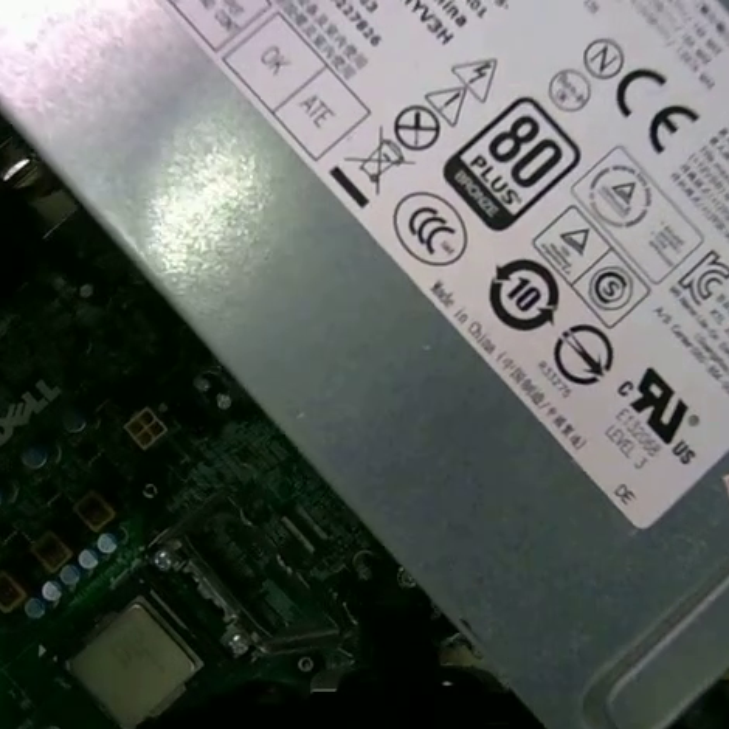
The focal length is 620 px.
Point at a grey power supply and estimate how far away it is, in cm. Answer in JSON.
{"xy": [484, 310], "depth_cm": 6.0}
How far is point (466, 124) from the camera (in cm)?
6.0
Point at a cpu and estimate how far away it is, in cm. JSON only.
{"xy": [135, 659], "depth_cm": 19.0}
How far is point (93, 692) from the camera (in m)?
0.190
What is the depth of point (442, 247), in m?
0.060
